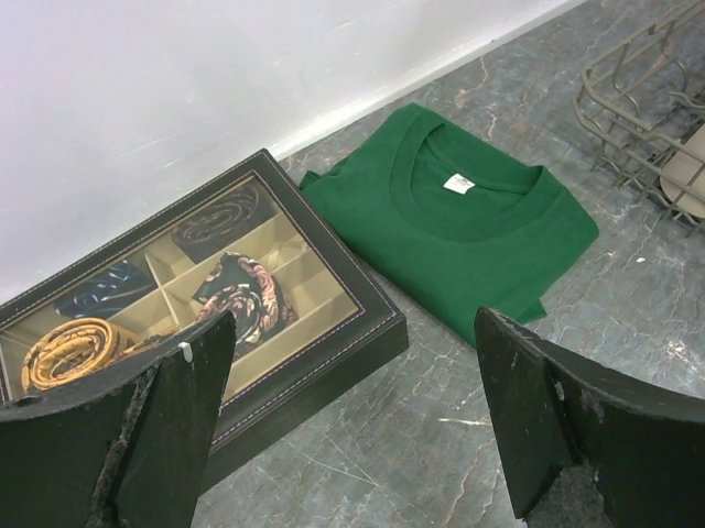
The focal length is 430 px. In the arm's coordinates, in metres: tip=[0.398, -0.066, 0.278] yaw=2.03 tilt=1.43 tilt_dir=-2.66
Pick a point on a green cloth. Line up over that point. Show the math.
Green cloth: at (488, 246)
Where the gripper would land: (411, 443)
Error right in the picture ≈ 0.089 m
Error up in the picture ≈ 0.175 m
Picture right, in the arm's axes = (cos(yaw), sin(yaw)) = (cos(2.03), sin(2.03)) = (-0.443, 0.896)
Picture up, in the arm's axes = (-sin(yaw), cos(yaw)) = (-0.896, -0.443)
Move = error right * picture right + error up * picture up = 0.089 * (-0.443, 0.896) + 0.175 * (-0.896, -0.443) = (-0.196, 0.002) m
New position = tip + move = (0.398, -0.066) + (-0.196, 0.002) = (0.202, -0.064) m
Distance to move = sqrt((-0.196)^2 + 0.002^2) = 0.196 m
Lined up already (within 0.02 m)? 0.196 >= 0.02, so no
